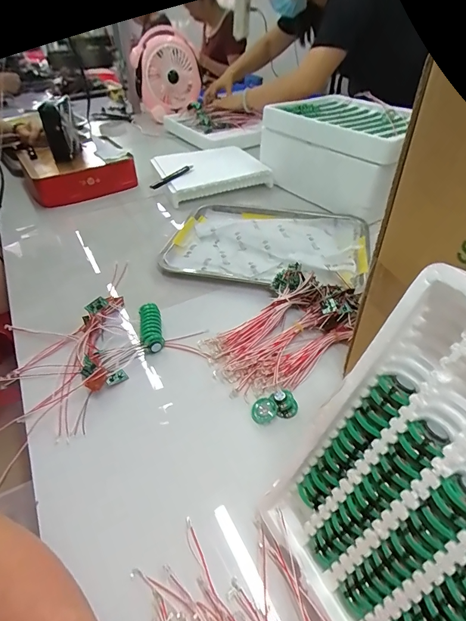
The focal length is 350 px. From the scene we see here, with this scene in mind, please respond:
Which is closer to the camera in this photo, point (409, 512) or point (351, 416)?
point (409, 512)

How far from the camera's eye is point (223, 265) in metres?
0.613

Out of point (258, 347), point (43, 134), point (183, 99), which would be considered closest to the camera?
point (258, 347)

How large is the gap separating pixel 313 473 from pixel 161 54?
1254 millimetres

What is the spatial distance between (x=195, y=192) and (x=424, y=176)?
0.579 metres

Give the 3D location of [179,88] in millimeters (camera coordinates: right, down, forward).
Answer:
(-180, -742, 1180)

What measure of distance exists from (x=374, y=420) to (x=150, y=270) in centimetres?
46.6

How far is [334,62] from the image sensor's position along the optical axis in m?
0.975

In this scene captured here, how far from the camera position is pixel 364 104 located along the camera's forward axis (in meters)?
0.810

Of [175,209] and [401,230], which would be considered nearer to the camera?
[401,230]

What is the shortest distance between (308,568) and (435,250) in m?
0.258

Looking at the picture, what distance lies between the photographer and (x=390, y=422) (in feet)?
0.773

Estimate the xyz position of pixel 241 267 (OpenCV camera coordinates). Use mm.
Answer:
(15, -74, 604)

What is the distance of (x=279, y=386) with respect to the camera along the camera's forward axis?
415mm

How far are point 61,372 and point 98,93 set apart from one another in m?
1.394

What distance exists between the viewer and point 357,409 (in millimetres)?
258

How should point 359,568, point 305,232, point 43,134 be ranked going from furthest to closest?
point 43,134, point 305,232, point 359,568

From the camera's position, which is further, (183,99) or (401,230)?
(183,99)

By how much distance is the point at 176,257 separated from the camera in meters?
0.622

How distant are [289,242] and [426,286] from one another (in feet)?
1.405

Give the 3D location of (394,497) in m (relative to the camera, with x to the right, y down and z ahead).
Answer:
(0.105, 0.122, 0.230)

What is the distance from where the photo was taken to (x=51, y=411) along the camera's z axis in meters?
0.395

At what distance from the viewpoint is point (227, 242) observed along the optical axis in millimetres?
651
